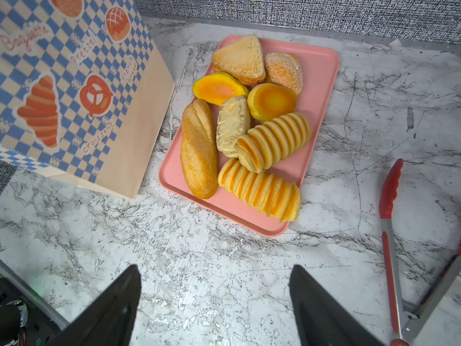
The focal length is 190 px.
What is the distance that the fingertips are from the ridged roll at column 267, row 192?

Approximately 233mm

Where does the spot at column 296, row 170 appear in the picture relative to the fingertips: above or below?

Above

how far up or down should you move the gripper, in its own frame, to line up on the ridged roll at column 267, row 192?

Down: 88mm

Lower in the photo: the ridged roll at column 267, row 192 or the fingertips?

The fingertips

